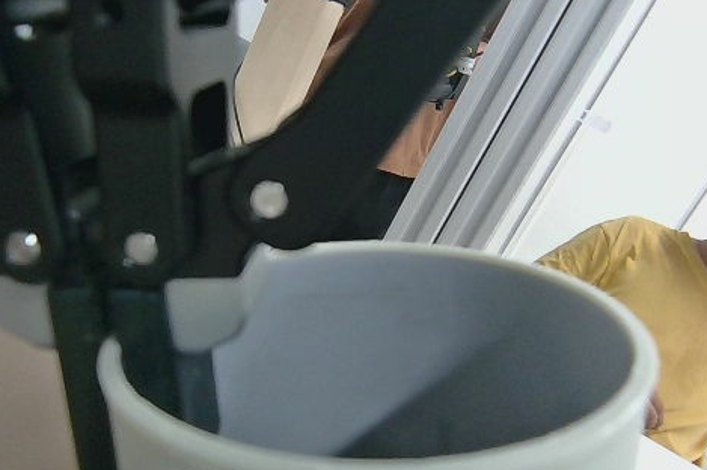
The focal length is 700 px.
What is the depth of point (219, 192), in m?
0.101
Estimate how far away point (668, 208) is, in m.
2.191
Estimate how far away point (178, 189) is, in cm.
9.9
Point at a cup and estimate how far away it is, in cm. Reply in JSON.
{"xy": [430, 405], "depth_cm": 15.2}
